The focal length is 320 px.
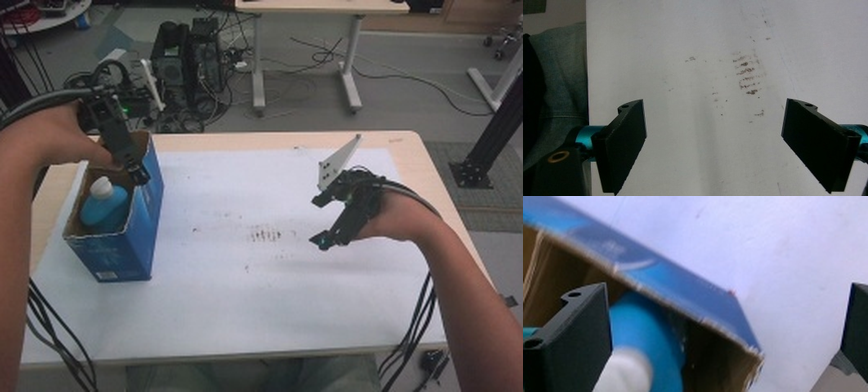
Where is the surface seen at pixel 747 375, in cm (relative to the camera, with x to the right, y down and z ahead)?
(3.4, 5.2, 20.4)

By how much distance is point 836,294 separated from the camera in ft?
1.17

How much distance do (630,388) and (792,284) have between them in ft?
0.76

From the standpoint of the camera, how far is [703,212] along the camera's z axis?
0.34m

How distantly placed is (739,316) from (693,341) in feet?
0.32

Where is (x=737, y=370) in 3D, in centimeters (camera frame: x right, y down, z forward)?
(3.0, 5.6, 22.9)

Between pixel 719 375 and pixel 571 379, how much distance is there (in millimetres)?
198

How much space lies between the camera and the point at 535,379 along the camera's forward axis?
6.9cm

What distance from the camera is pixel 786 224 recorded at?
0.34m

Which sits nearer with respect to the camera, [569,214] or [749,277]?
[569,214]

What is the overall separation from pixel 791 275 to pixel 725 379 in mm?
160

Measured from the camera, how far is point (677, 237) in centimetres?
34.2

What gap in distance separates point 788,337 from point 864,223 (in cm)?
15.0

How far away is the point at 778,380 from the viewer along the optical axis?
14.92 inches

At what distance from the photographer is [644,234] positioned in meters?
0.34

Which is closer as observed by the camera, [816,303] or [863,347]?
[863,347]

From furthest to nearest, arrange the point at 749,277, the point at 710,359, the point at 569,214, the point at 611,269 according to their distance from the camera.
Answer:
the point at 749,277
the point at 710,359
the point at 569,214
the point at 611,269

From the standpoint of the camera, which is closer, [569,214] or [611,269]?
[611,269]

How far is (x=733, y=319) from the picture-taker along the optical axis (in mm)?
234

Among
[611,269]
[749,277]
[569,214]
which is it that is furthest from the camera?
[749,277]

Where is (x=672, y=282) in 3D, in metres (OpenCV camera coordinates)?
(-0.017, -0.008, 0.235)

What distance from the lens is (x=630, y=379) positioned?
0.19 metres

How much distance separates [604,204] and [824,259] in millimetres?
246
